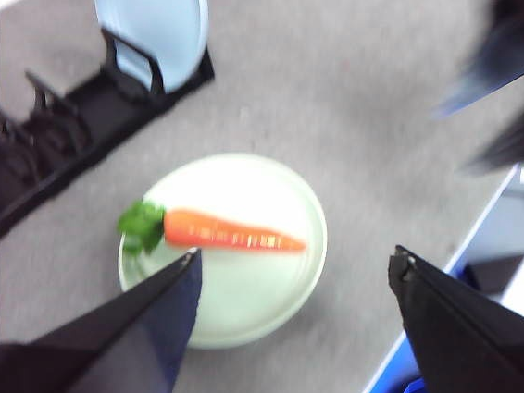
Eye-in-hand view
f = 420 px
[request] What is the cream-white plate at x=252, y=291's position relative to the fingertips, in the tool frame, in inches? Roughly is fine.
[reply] Should be 2 inches to the left, 7 inches down and 9 inches forward.
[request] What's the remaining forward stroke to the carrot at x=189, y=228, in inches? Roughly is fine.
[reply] 10 inches from the fingertips.
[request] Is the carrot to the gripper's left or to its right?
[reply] Easy: left.
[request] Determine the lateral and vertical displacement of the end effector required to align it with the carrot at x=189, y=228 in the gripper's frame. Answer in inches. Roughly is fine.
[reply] In the tool frame, pointing the fingers straight at the carrot at x=189, y=228 calls for a shift of 4 inches to the left and 5 inches down.
